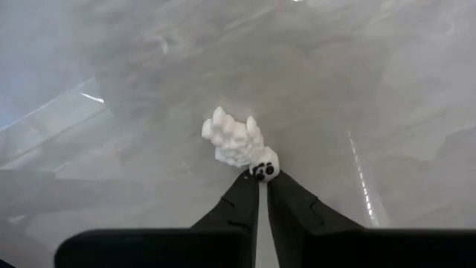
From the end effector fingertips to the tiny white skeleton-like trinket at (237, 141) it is 3.5 cm.
